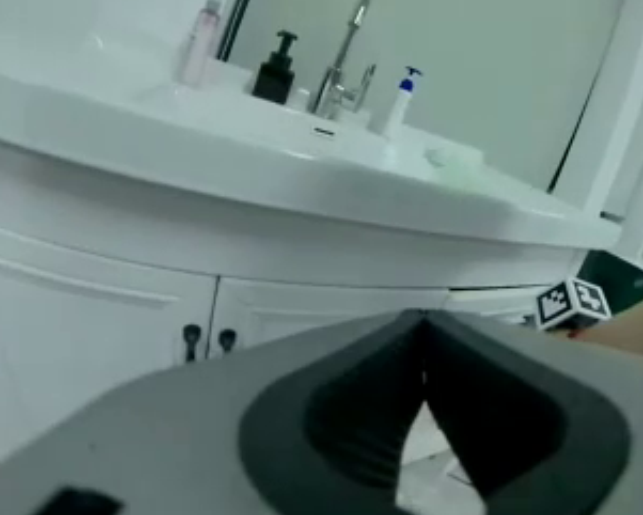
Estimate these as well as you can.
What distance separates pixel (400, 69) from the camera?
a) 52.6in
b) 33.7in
b) 33.7in
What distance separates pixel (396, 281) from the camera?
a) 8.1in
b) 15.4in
b) 15.4in
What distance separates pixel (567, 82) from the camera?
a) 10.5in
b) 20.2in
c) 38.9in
c) 38.9in
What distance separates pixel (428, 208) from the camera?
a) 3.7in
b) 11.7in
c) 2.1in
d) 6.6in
b) 11.7in
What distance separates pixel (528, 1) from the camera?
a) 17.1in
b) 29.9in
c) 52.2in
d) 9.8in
b) 29.9in
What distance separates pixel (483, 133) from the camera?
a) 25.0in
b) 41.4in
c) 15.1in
b) 41.4in
